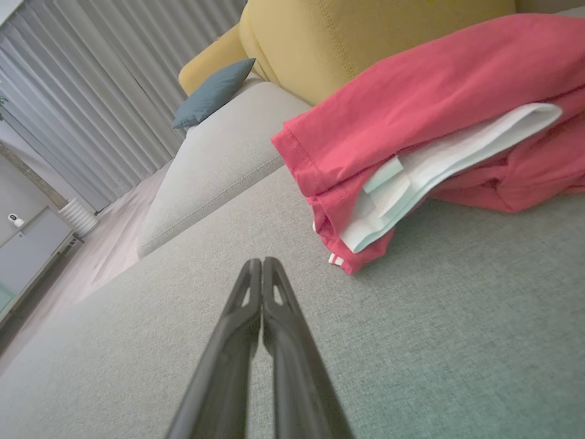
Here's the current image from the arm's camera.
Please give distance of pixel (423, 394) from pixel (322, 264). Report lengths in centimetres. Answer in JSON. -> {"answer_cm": 10.6}
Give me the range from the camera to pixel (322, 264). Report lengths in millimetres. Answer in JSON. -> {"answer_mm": 226}
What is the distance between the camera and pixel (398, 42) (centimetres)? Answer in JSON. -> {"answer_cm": 50.5}
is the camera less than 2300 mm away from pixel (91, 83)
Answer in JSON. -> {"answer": false}
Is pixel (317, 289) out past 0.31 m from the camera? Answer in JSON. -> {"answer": false}
